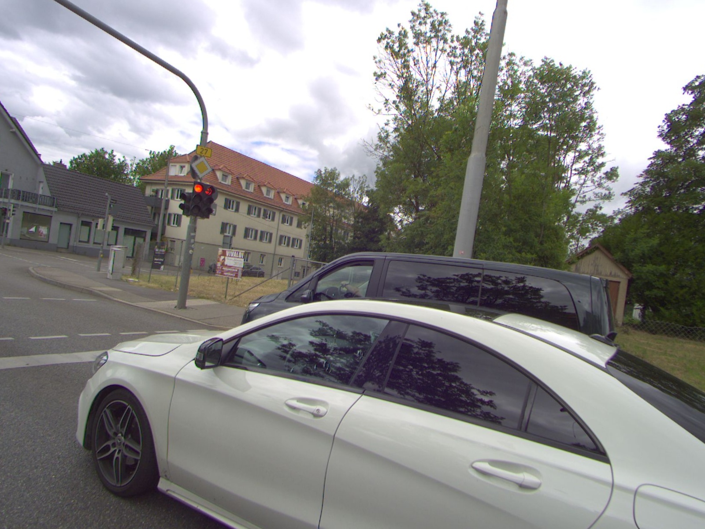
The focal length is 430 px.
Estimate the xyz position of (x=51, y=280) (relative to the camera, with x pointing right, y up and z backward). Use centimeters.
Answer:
(-961, -48, -1397)

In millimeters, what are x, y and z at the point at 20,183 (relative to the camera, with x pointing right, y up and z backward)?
(-28746, 6730, -38160)

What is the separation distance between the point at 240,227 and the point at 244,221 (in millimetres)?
989

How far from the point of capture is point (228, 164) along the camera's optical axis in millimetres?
55466

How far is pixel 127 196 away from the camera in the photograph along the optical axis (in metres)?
44.6

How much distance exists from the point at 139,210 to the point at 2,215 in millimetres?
13498

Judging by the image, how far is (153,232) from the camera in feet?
163

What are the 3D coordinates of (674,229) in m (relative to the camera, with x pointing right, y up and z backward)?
(15.13, 1.59, -20.32)

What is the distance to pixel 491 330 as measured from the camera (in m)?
1.88

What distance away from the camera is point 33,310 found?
28.8ft

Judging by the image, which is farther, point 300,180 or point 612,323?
point 300,180

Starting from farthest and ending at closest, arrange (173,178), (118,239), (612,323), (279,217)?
(279,217) → (173,178) → (118,239) → (612,323)

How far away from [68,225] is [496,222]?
38.7 meters

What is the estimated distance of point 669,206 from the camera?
835 inches

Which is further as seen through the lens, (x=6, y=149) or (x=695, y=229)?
(x=6, y=149)

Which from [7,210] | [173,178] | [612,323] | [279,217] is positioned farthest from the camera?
[279,217]

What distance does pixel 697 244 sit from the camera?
19.9m

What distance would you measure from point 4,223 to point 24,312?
38.0 meters

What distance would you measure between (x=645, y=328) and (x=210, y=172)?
20915 mm

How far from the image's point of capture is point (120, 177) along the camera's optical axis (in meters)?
51.6

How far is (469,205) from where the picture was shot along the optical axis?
9503mm

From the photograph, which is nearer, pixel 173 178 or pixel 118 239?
pixel 118 239

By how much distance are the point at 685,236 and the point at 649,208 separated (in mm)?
2515
